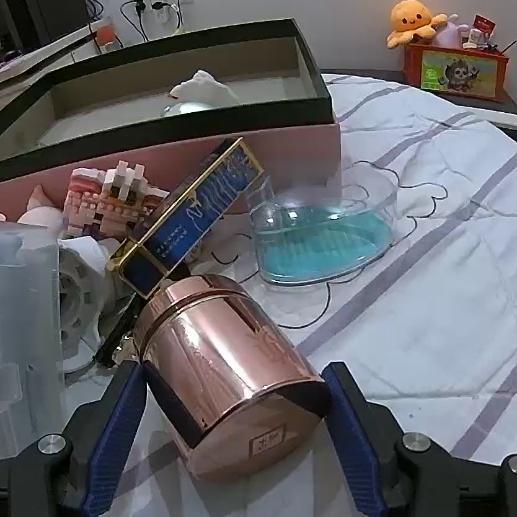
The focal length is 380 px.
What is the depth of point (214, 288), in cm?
11.6
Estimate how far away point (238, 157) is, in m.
0.156
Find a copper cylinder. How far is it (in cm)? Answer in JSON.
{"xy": [239, 398], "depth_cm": 8.7}
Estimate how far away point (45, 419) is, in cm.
11.7
